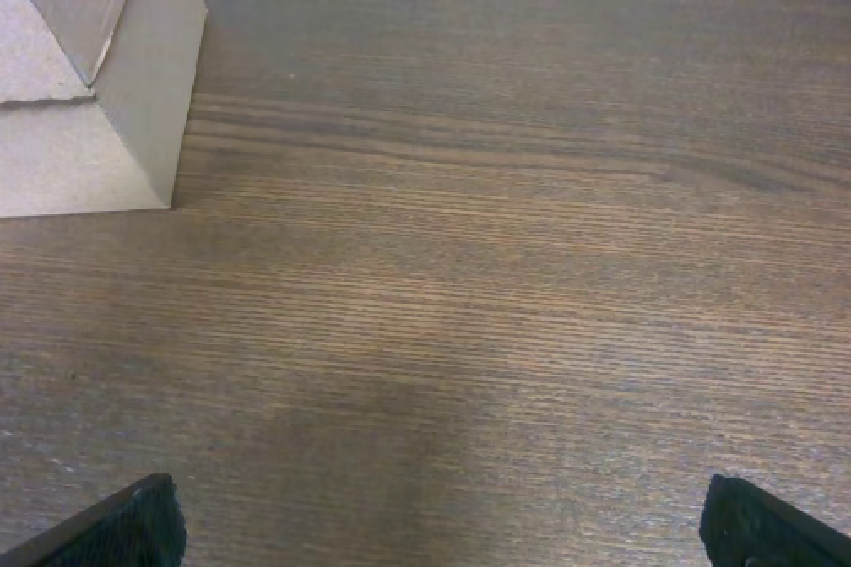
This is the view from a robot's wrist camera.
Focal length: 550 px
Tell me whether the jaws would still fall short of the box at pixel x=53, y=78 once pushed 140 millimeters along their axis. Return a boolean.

false

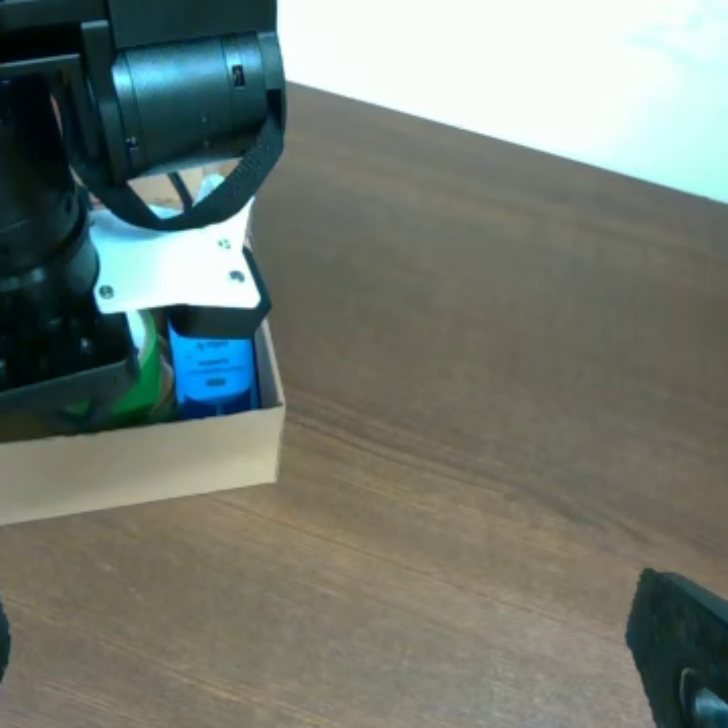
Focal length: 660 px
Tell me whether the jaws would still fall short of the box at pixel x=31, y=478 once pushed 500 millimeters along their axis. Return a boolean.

false

